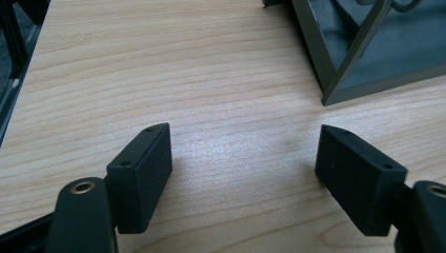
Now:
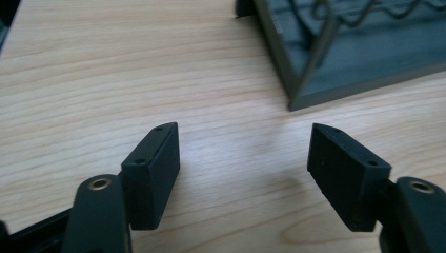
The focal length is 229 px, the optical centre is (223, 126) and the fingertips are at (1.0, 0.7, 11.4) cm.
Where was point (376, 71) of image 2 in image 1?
[424, 61]
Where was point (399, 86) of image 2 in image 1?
out of view
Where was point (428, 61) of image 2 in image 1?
out of view
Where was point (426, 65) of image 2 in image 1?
out of view
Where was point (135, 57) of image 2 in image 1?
[161, 50]
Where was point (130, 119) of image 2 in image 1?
[159, 113]
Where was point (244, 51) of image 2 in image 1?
[274, 41]
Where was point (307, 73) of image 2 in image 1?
[346, 64]
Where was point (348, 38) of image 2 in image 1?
[394, 25]
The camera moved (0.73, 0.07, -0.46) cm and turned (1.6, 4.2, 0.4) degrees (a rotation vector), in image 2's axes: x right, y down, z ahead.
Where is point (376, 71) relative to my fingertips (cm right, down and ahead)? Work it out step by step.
Same point in image 1: (424, 61)
Lens distortion: small
With the camera's turn undone = (424, 61) rotated by (-1.6, -4.2, -0.4) degrees = (394, 70)
Shift in x = 394 - 376 = 18 px
Pixels from centre = 394 - 223 = 171 px
Depth = (focal length × move right - pixels from centre × move ahead) / shift = (229 × 0.73 - 171 × (-0.46)) / 18 = (167.17 - (-78.66)) / 18 = 245.83 / 18 = 13.7 cm
Right of the camera = (x - centre x) × depth / focal length = (376 - 223) × 13.7 / 229 = 9.2 cm
Down from the camera = (y - centre y) × depth / focal length = (71 - 126) × 13.7 / 229 = -3.3 cm
Offset = (right, down, depth) - fingertips = (9.2, -3.3, 13.7) - (1.0, 0.7, 11.4) = (8.2, -4.0, 2.3) cm
If I closed now, would that point be between the fingertips? no
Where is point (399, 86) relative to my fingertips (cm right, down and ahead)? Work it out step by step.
Same point in image 1: out of view, so can't triangulate
Estimated depth ≈ 15.0 cm
Right of the camera ≈ 11.7 cm
Down from the camera ≈ -2.6 cm
Offset = (right, down, depth) - fingertips = (11.7, -2.6, 15.0) - (1.0, 0.7, 11.4) = (10.7, -3.3, 3.6) cm
If I closed now, would that point be between the fingertips? no
